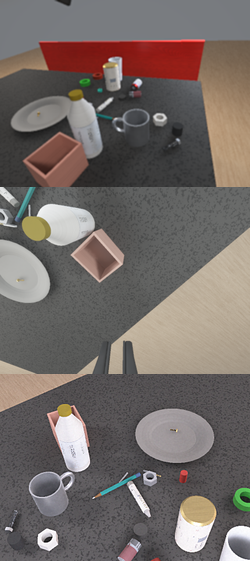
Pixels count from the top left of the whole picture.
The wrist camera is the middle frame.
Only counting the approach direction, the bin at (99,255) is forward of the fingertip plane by 288 mm.
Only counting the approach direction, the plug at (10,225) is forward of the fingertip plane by 295 mm.
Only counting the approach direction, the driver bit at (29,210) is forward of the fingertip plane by 297 mm.
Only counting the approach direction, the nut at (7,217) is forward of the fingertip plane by 285 mm.
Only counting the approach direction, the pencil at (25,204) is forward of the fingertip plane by 292 mm.
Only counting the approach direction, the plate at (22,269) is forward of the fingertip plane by 294 mm.
